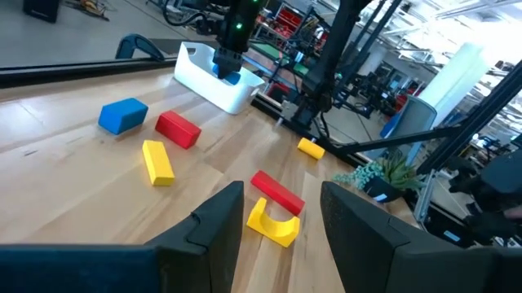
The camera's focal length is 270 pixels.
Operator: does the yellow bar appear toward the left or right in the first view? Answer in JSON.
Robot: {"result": "left"}
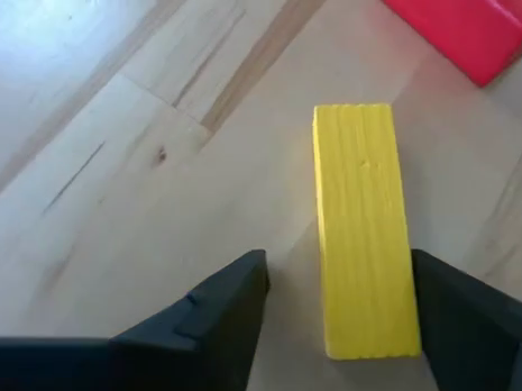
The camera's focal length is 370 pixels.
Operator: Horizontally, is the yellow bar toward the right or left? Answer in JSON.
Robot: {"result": "right"}
